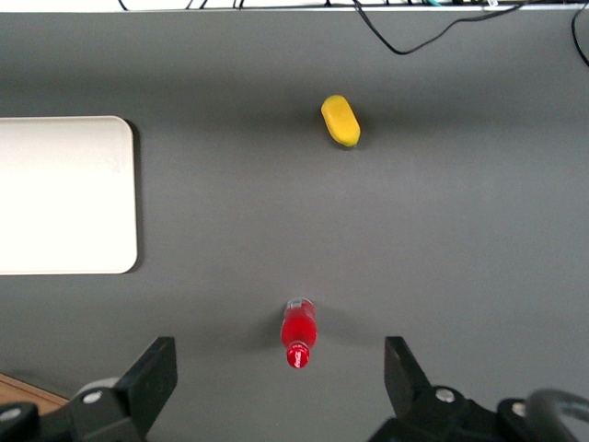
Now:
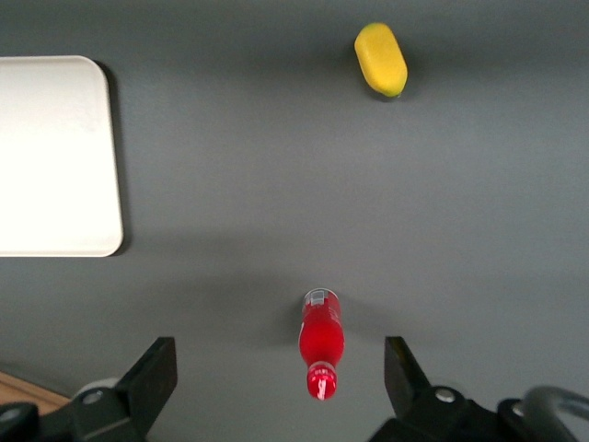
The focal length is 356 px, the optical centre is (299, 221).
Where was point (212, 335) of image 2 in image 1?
[208, 340]
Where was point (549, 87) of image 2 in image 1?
[465, 140]
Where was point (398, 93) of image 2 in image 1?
[354, 144]
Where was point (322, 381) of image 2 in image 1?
[298, 353]
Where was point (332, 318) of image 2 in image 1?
[307, 315]
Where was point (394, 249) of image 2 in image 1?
[357, 263]
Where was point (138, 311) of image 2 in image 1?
[146, 321]
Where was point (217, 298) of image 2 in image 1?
[214, 308]
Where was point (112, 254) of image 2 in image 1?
[127, 271]
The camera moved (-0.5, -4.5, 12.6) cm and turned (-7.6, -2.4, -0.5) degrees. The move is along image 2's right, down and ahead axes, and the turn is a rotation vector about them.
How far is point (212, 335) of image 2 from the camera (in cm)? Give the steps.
In image 1: (208, 340)
Lens distortion: small
Corrected for the turn = (208, 340) rotated by (7.6, 2.4, 0.5) degrees = (226, 288)
Parallax in y = 288 - 335 = -47 px
Pixels from centre = 288 - 221 = 67 px
Depth = (focal length * move down - pixels from centre * move ahead) / parallax = (356 * (-4.5) - 67 * 12.6) / (-47) = (-1602 - 844.2) / (-47) = -2446.2 / (-47) = 52.0 cm
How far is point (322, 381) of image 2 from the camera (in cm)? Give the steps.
In image 1: (298, 353)
Lens distortion: small
Corrected for the turn = (298, 353) rotated by (7.6, 2.4, 0.5) degrees = (312, 302)
Parallax in y = 302 - 381 = -79 px
Pixels from centre = 302 - 221 = 81 px
Depth = (focal length * move down - pixels from centre * move ahead) / parallax = (356 * (-4.5) - 81 * 12.6) / (-79) = (-1602 - 1020.6) / (-79) = -2622.6 / (-79) = 33.2 cm
